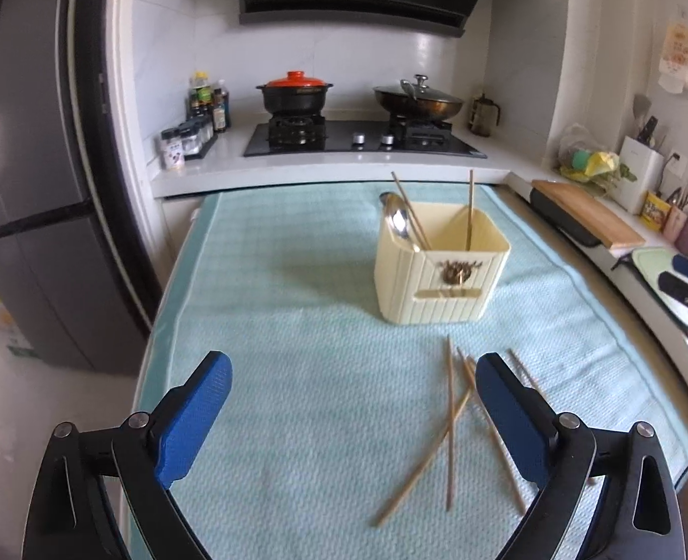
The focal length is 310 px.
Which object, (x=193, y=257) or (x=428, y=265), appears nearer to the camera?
(x=428, y=265)

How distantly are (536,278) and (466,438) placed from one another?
35.1cm

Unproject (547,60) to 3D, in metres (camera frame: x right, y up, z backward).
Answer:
(0.721, 0.772, -0.701)

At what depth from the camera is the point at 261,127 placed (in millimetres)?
1016

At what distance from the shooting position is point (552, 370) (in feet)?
1.160

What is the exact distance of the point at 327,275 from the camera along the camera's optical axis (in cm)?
49.7

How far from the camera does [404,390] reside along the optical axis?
34.4cm

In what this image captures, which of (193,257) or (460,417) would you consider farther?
(193,257)

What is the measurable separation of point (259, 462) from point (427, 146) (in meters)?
0.935

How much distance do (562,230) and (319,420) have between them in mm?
708

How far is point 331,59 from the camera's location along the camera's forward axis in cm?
100.3

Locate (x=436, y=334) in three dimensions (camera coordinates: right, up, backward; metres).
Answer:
(0.127, -0.076, -0.407)

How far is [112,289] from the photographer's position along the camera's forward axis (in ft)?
2.517

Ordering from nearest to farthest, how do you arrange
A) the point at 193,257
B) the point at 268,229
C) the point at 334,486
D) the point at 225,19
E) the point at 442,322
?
the point at 334,486
the point at 442,322
the point at 193,257
the point at 268,229
the point at 225,19

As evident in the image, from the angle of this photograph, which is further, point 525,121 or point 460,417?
point 525,121

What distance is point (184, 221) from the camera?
756 millimetres

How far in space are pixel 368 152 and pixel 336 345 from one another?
60.8 centimetres

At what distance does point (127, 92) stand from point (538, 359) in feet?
3.074

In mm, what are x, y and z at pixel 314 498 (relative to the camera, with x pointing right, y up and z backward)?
(-30, -212, -243)

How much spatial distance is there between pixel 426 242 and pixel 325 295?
0.167 m

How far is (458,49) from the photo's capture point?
1.005m

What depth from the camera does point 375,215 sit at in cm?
65.1

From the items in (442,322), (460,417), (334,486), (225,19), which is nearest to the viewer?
(334,486)
